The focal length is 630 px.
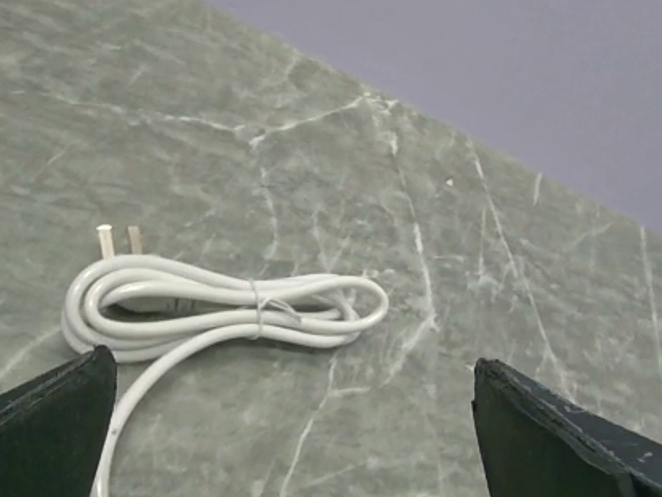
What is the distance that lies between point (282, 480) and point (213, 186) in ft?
0.651

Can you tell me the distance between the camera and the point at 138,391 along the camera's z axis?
28.3 cm

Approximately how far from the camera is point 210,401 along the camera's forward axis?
12.47 inches

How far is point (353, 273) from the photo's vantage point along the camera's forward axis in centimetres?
43.1

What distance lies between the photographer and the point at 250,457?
1.008 feet

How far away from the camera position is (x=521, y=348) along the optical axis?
469 millimetres

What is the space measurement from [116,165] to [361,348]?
189mm

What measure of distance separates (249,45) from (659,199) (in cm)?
47.1

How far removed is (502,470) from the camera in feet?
0.408

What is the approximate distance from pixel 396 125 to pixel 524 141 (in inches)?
6.04

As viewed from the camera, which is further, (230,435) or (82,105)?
(82,105)

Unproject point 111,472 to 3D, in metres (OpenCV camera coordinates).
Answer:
(-0.098, 0.100, 0.271)

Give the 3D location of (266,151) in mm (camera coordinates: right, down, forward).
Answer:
(-47, -71, 469)

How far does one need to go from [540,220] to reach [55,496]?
0.560 m

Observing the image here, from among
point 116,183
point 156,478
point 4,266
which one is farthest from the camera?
point 116,183

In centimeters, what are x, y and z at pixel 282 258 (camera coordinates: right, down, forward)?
(-3.1, 0.7, 40.6)

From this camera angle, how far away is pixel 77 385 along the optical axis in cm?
12.4

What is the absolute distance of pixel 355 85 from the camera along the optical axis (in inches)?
23.42

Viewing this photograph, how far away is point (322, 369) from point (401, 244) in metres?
0.146

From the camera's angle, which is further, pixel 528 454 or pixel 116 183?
pixel 116 183

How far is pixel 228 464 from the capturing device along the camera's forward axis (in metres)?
0.299

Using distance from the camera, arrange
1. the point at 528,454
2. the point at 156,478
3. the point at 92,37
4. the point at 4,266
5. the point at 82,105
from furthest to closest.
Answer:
the point at 92,37, the point at 82,105, the point at 4,266, the point at 156,478, the point at 528,454
